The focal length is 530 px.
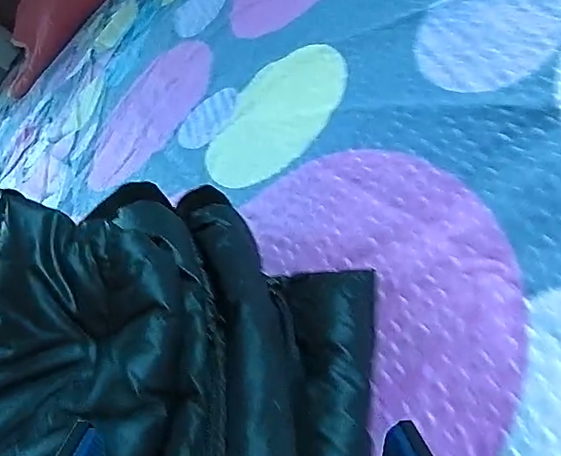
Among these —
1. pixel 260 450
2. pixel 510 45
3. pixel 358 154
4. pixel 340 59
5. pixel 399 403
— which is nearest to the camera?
pixel 260 450

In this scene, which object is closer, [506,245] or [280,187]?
[506,245]

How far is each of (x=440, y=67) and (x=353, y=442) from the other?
0.152 meters

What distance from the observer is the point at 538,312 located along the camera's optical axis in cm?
13.3

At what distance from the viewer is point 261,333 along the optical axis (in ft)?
0.493

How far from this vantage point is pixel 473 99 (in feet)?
0.609

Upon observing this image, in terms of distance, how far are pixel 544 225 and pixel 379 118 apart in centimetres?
9.3

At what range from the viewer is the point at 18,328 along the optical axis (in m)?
0.140

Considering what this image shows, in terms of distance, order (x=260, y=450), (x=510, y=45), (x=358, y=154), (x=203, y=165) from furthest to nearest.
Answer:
(x=203, y=165) > (x=358, y=154) > (x=510, y=45) > (x=260, y=450)

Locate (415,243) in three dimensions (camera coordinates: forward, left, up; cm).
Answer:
(17.6, -4.6, -0.5)

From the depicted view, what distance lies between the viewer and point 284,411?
13.5 centimetres

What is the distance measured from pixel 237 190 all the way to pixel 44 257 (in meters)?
0.128

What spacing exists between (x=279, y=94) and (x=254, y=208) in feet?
0.248

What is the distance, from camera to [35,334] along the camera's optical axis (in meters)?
0.140

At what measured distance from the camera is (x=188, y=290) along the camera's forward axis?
0.152m

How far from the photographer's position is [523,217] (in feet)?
0.493

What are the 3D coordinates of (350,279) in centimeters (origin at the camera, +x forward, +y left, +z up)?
(17.7, -2.4, -1.7)

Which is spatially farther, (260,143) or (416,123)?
(260,143)

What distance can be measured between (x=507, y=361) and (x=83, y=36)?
1055mm

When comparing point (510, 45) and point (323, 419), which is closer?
point (323, 419)

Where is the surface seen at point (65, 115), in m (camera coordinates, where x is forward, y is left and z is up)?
(0.636, 0.276, 0.154)

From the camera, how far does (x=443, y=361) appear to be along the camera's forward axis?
0.481 ft

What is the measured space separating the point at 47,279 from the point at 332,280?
9.3 centimetres
